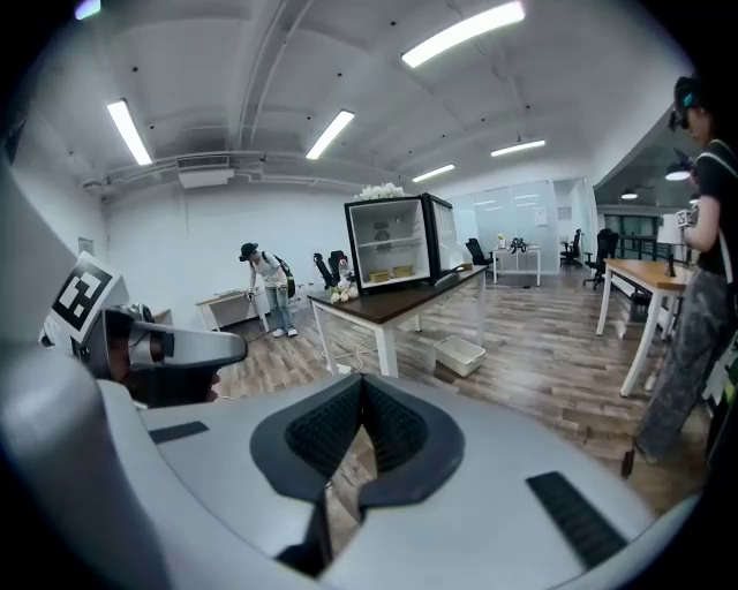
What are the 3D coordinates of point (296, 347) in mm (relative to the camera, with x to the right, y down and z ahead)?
(-878, 723, 2026)

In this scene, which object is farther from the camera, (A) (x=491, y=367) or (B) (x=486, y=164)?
(B) (x=486, y=164)

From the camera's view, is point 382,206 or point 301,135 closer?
point 382,206

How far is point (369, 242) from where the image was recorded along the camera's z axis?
1.072 m

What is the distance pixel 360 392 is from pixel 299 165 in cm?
460.1

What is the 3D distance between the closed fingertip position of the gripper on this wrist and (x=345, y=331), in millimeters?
2260

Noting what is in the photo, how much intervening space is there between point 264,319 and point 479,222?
5.757 m

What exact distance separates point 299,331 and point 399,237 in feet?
6.954

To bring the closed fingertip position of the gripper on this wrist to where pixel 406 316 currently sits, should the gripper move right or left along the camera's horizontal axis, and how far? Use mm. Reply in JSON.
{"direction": "right", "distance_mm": 162}

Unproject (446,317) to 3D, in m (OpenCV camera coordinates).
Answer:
(1.083, 0.380, 2.234)

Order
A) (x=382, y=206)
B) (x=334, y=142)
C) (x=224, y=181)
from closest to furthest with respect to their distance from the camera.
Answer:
(x=382, y=206)
(x=224, y=181)
(x=334, y=142)

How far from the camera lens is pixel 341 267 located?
101.7 cm

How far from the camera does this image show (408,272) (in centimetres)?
94.5

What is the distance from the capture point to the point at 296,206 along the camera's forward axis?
11.606 ft

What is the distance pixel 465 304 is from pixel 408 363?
5.422 ft

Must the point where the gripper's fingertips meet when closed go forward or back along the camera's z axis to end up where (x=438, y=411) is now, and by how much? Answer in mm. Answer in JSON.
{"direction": "back", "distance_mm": 42}

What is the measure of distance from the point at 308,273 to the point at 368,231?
2.962m

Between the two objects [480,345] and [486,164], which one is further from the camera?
[486,164]

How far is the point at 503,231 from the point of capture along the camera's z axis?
3759 mm

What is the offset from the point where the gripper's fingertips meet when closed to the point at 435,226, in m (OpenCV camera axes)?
(0.362, -0.384, 0.738)

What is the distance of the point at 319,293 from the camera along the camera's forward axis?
1181 mm

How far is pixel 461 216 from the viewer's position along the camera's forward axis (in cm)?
461.6

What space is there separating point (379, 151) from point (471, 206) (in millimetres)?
2986

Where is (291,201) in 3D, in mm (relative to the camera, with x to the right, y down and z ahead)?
(-1695, -1975, 3452)

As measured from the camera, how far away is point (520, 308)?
1982 mm

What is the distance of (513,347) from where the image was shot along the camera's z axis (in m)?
1.292

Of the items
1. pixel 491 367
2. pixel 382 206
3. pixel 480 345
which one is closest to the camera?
pixel 382 206
